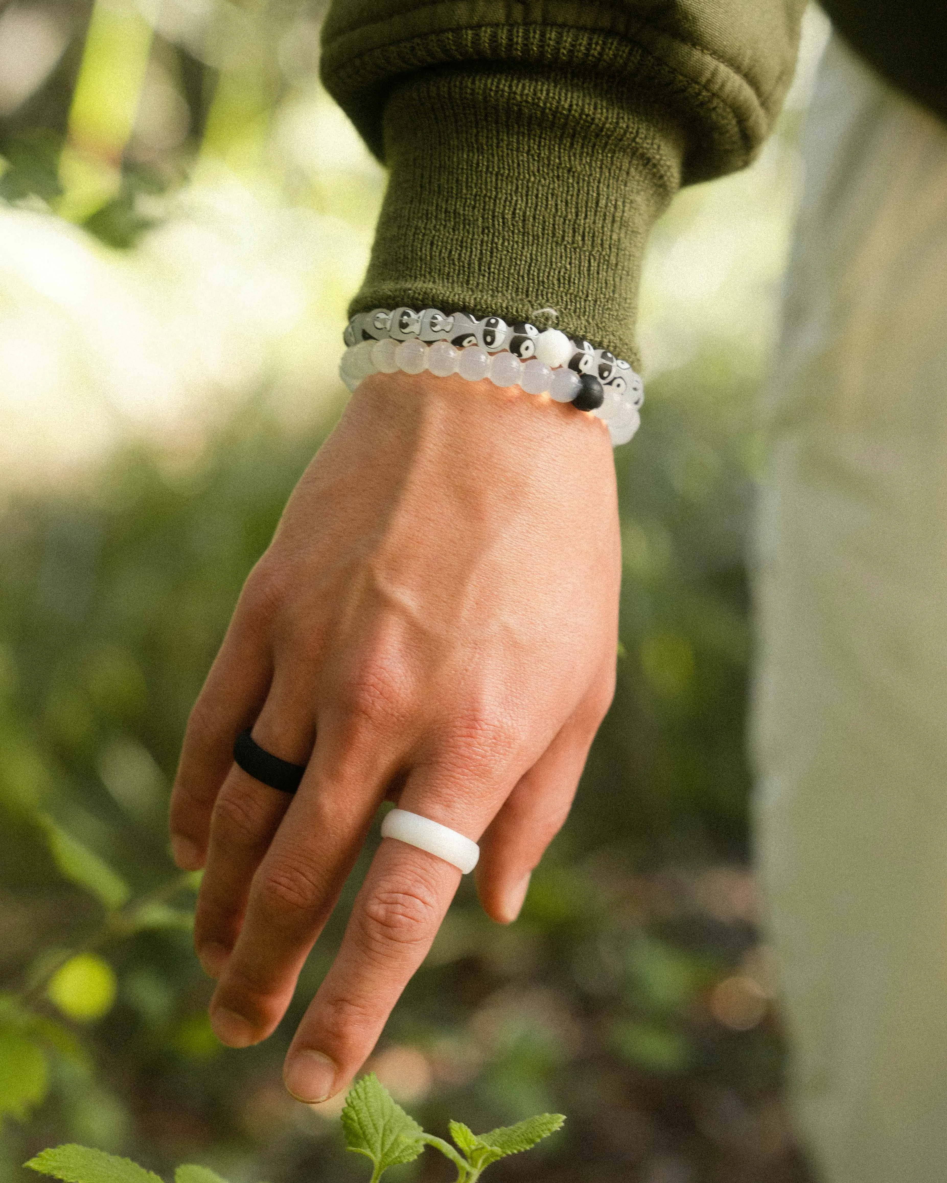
the depth at the black silicone ring located at 266,764? (Unit: cm) Roughly is fine. Number only. -> 31
Could you estimate how far the yin yang pattern bracelet located at 495,360 is from the camera? (Unit: cm) Roughly is fine. Number only. -> 31
Depth reading at the ribbed knit cuff? (Unit: cm) Roughly is fine. Number only. -> 32
does the white silicone ring located at 431,839 exceed 60 cm in distance from the camera
Return a boolean. -> False
what depth is the white frosted bead bracelet located at 500,375 at
(Unit: cm) Roughly is fine. Number only. -> 31
Camera distance of the point at 427,832? (Unit: cm) Roughly is fine. Number only. -> 29
